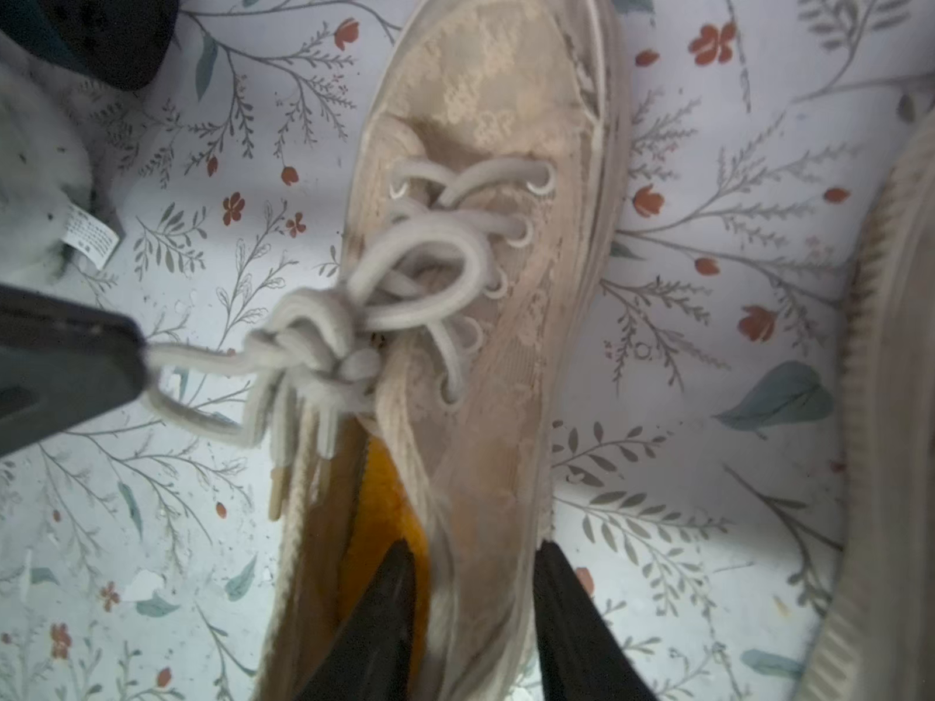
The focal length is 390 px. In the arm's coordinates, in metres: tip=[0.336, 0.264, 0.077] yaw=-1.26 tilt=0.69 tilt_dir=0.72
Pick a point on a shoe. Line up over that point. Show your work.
Shoe: at (932, 621)
Spot straight below the gripper: (476, 566)
Offset right in the image ~ 0.097 m
Offset up in the image ~ -0.007 m
Image right, in the arm's axes = (cos(yaw), sin(yaw)) = (cos(-1.26), sin(-1.26)) = (0.306, -0.952)
Image up, in the arm's axes = (-sin(yaw), cos(yaw)) = (0.952, 0.306)
Move = offset right * image right + offset up * image up = 0.097 * (0.306, -0.952) + (-0.007) * (0.952, 0.306) = (0.023, -0.094) m
Goal = tip + move = (0.336, 0.264) + (0.023, -0.094) = (0.359, 0.170) m
Distance to move = sqrt(0.023**2 + (-0.094)**2) = 0.097 m
Already lined up (within 0.02 m)? 0.097 >= 0.02, so no
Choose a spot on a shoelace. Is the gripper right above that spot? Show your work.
Shoelace: at (309, 354)
Spot straight below the gripper: (476, 566)
Offset right in the image ~ -0.024 m
Offset up in the image ~ 0.046 m
Image right, in the arm's axes = (cos(yaw), sin(yaw)) = (cos(-1.26), sin(-1.26)) = (0.306, -0.952)
Image up, in the arm's axes = (-sin(yaw), cos(yaw)) = (0.952, 0.306)
Move = offset right * image right + offset up * image up = -0.024 * (0.306, -0.952) + 0.046 * (0.952, 0.306) = (0.036, 0.037) m
Goal = tip + move = (0.336, 0.264) + (0.036, 0.037) = (0.372, 0.301) m
Distance to move = sqrt(0.036**2 + 0.037**2) = 0.052 m
Lined up (within 0.02 m)? 0.052 >= 0.02, so no
